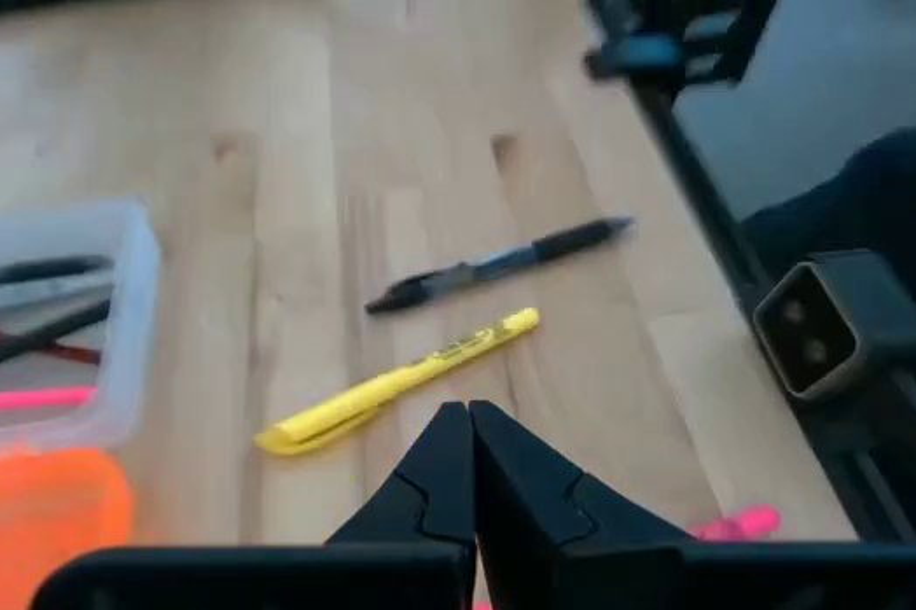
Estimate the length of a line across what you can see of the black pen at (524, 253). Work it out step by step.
Real size ≈ 14.7 cm
Edges: (366, 306), (632, 218)
Apparent size = √((632 - 366)² + (306 - 218)²) = 280 px
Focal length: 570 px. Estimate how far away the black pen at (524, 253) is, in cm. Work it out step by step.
Depth = focal length · real size / apparent size = 570 · 14.7 / 280 = 29.9 cm
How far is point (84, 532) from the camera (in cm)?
23.2
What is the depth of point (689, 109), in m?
0.348
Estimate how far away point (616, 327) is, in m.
0.267
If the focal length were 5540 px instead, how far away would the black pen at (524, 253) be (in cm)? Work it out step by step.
Depth = focal length · real size / apparent size = 5540 · 14.7 / 280 = 290.9 cm
